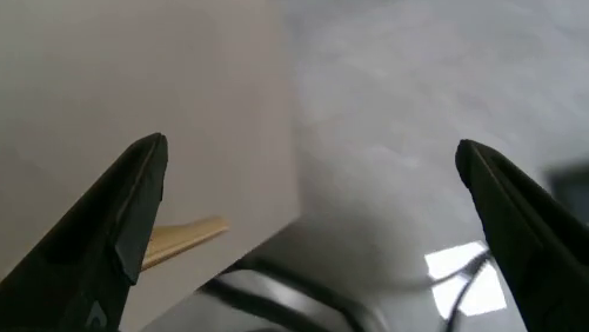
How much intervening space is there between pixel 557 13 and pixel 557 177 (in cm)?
29.4

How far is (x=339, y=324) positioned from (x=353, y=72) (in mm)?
460

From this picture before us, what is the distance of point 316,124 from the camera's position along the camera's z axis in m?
0.764

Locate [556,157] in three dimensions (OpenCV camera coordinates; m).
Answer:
(0.459, -0.016, 0.680)

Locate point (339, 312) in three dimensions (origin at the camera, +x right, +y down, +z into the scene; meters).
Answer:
(0.061, 0.198, 0.528)

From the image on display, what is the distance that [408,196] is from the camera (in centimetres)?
72.9

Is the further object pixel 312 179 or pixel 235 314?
pixel 312 179

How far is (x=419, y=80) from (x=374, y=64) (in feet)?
0.294

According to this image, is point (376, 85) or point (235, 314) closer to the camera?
point (235, 314)

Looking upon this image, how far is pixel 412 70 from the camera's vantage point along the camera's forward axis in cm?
73.3

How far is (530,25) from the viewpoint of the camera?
2.292 feet

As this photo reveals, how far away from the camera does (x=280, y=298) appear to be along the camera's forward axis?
523mm

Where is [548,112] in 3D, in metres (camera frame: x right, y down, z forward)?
(0.450, -0.095, 0.686)

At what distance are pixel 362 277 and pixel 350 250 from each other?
0.182 feet

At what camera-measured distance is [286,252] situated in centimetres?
77.3

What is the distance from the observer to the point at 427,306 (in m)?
0.723

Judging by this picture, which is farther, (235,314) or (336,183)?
(336,183)

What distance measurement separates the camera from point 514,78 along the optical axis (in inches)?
27.50

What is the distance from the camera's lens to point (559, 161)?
67.9 centimetres

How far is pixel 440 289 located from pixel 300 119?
0.414 metres

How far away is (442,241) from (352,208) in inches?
6.87
